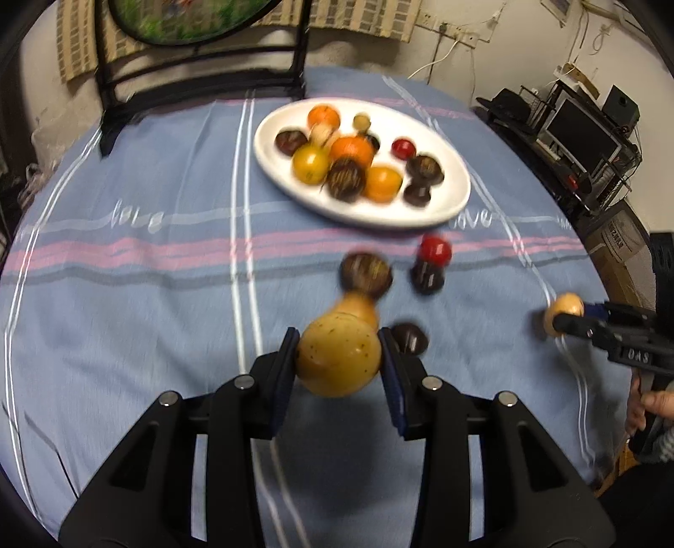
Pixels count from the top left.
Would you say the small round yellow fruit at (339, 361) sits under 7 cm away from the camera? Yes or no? No
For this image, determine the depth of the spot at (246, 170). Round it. About 26 cm
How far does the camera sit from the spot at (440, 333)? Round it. About 19 cm
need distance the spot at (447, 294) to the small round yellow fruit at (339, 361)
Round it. About 16 cm
